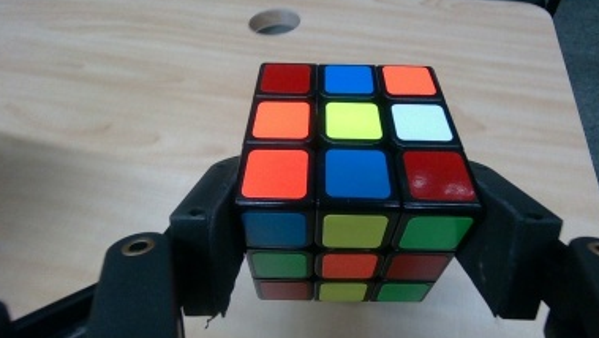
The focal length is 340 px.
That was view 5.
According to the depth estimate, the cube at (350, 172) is 0.08 metres from the camera.
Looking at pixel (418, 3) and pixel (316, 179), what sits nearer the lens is pixel (316, 179).
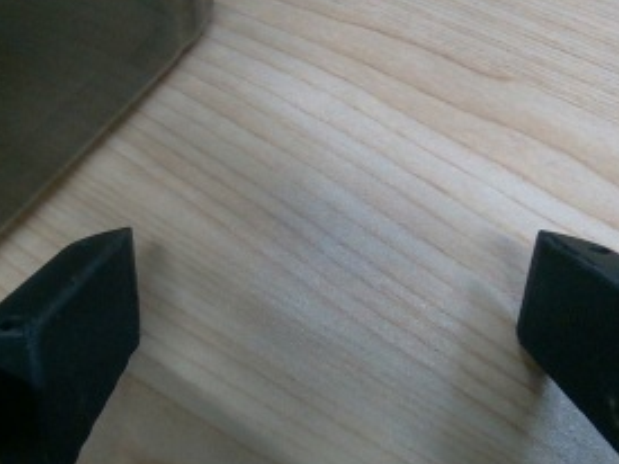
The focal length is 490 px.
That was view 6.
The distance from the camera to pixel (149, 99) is 0.13 metres.
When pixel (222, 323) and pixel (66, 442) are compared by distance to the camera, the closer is pixel (66, 442).
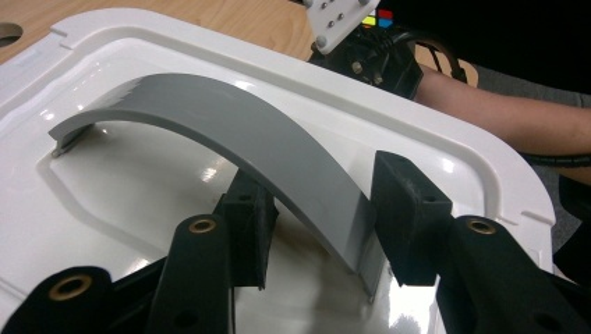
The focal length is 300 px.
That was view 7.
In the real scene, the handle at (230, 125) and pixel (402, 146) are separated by 0.09 metres, point to point.
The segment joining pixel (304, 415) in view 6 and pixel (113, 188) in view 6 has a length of 0.07 metres.
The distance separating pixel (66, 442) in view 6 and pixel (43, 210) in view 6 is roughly 0.06 metres.
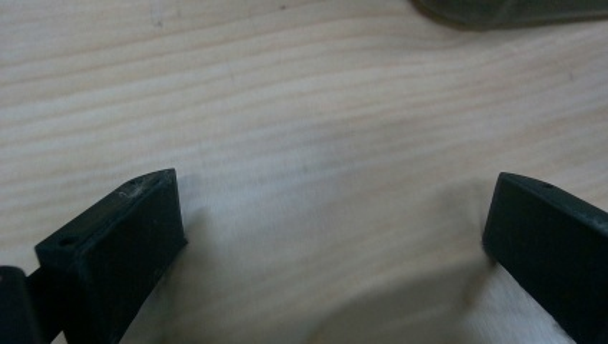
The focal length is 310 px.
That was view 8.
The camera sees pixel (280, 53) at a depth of 0.13 metres.
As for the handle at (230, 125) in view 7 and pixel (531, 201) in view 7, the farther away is pixel (531, 201) in view 7.
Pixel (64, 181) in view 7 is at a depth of 0.10 metres.
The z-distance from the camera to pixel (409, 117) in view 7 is 0.14 metres.
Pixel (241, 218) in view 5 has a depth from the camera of 0.08 metres.
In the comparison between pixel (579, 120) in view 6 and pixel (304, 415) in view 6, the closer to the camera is pixel (304, 415) in view 6.
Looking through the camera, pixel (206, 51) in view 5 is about 0.31 metres away.
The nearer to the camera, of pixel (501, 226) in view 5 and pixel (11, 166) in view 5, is pixel (501, 226) in view 5.
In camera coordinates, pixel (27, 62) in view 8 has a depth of 0.13 metres.
